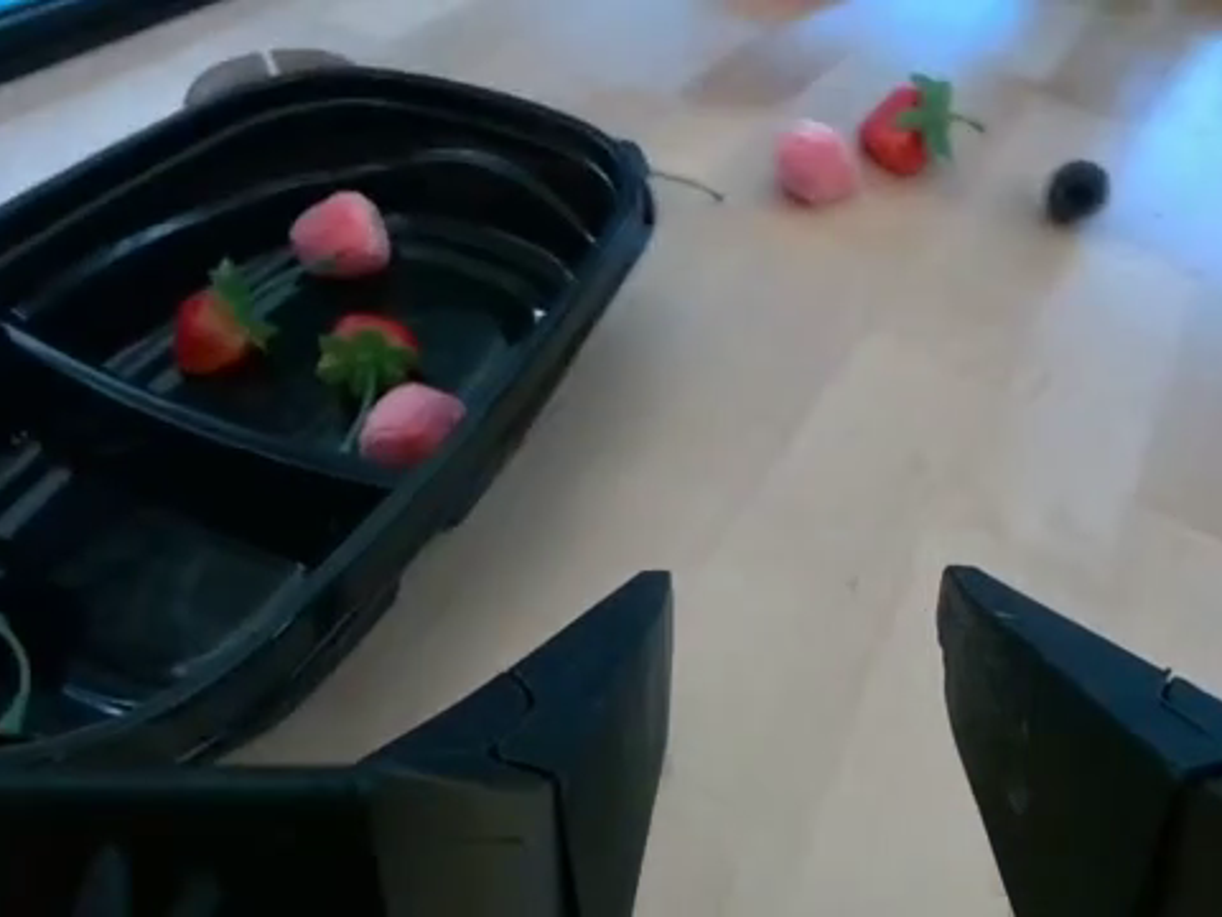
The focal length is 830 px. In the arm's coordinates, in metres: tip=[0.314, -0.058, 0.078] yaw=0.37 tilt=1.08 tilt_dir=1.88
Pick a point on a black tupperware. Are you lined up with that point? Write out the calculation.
Black tupperware: at (133, 508)
Spot straight below the gripper: (712, 831)
Error right in the picture ≈ -0.151 m
Error up in the picture ≈ 0.075 m
Picture right, in the arm's axes = (cos(yaw), sin(yaw)) = (cos(0.37), sin(0.37)) = (0.932, 0.362)
Picture up, in the arm's axes = (-sin(yaw), cos(yaw)) = (-0.362, 0.932)
Move = error right × picture right + error up × picture up = -0.151 × (0.932, 0.362) + 0.075 × (-0.362, 0.932) = (-0.168, 0.015) m
New position = tip + move = (0.314, -0.058) + (-0.168, 0.015) = (0.146, -0.043) m
Distance to move = √((-0.168)² + 0.015²) = 0.169 m
Lined up (within 0.02 m)? 0.169 ≥ 0.02, so no
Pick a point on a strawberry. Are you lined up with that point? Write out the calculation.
Strawberry: at (910, 123)
Spot straight below the gripper: (712, 831)
Error right in the picture ≈ 0.076 m
Error up in the picture ≈ 0.263 m
Picture right, in the arm's axes = (cos(yaw), sin(yaw)) = (cos(0.37), sin(0.37)) = (0.932, 0.362)
Picture up, in the arm's axes = (-sin(yaw), cos(yaw)) = (-0.362, 0.932)
Move = error right × picture right + error up × picture up = 0.076 × (0.932, 0.362) + 0.263 × (-0.362, 0.932) = (-0.024, 0.273) m
New position = tip + move = (0.314, -0.058) + (-0.024, 0.273) = (0.290, 0.215) m
Distance to move = √((-0.024)² + 0.273²) = 0.274 m
Lined up (within 0.02 m)? 0.274 ≥ 0.02, so no
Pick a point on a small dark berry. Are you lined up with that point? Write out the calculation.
Small dark berry: at (1078, 187)
Spot straight below the gripper: (712, 831)
Error right in the picture ≈ 0.140 m
Error up in the picture ≈ 0.233 m
Picture right, in the arm's axes = (cos(yaw), sin(yaw)) = (cos(0.37), sin(0.37)) = (0.932, 0.362)
Picture up, in the arm's axes = (-sin(yaw), cos(yaw)) = (-0.362, 0.932)
Move = error right × picture right + error up × picture up = 0.140 × (0.932, 0.362) + 0.233 × (-0.362, 0.932) = (0.046, 0.268) m
New position = tip + move = (0.314, -0.058) + (0.046, 0.268) = (0.360, 0.210) m
Distance to move = √(0.046² + 0.268²) = 0.272 m
Lined up (within 0.02 m)? 0.272 ≥ 0.02, so no
